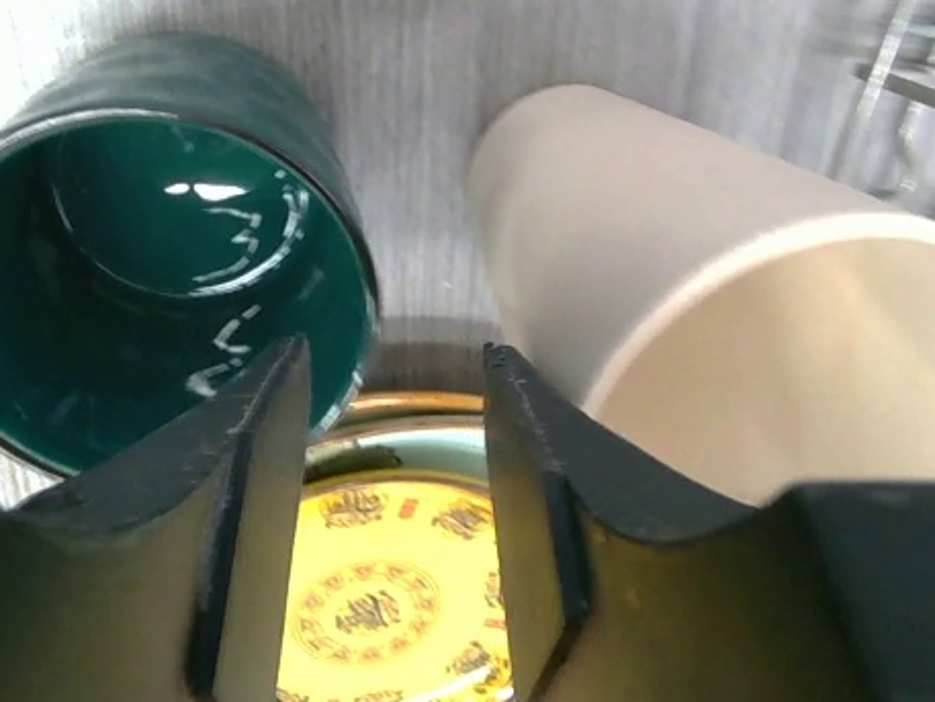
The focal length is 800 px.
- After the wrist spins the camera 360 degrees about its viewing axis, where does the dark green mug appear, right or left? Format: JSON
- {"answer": "left"}
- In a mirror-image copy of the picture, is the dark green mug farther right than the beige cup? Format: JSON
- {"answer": "yes"}
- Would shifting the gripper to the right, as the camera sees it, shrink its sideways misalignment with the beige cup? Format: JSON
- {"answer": "yes"}
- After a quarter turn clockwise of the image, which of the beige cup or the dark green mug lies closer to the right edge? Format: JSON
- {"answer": "the dark green mug"}
